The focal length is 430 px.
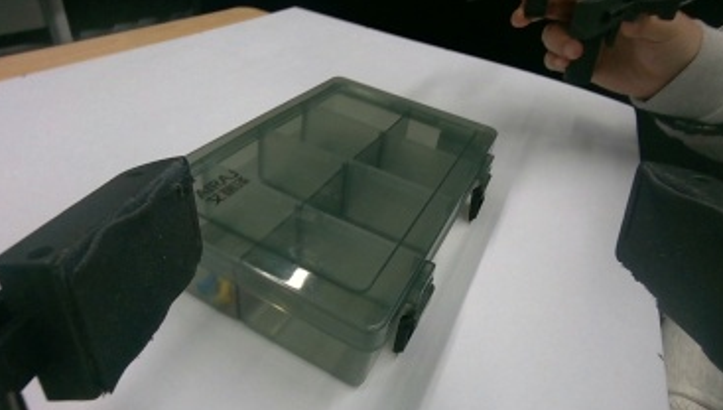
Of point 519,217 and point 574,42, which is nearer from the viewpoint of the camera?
point 519,217

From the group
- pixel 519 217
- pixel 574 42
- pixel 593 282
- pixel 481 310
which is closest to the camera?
pixel 481 310

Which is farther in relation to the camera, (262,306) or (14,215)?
(14,215)

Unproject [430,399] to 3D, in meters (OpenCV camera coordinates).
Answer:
(0.030, 0.083, 0.183)

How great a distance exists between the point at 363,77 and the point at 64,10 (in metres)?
1.463

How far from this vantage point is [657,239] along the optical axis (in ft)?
0.247

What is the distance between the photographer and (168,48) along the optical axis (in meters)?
0.464

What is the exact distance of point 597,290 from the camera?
24.9 cm

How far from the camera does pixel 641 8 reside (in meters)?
0.259

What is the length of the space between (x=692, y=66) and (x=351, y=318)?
0.354 meters

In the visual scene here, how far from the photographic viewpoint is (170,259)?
0.079 metres

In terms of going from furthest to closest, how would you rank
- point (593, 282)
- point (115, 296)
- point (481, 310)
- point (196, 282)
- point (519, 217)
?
point (519, 217) > point (593, 282) > point (481, 310) > point (196, 282) > point (115, 296)

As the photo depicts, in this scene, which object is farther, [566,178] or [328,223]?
[566,178]

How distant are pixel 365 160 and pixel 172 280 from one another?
19.9cm

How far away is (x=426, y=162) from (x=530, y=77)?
375 millimetres

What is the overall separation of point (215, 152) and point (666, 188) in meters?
0.216

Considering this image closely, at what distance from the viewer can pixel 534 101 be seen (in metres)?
0.494

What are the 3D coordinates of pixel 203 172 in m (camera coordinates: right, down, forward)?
(-0.082, -0.017, 0.225)

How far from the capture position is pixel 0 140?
0.945ft

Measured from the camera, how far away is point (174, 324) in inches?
7.73

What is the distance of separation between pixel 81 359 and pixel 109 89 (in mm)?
374

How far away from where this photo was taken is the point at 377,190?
24.5cm

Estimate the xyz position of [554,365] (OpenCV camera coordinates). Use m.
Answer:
(0.093, 0.077, 0.204)
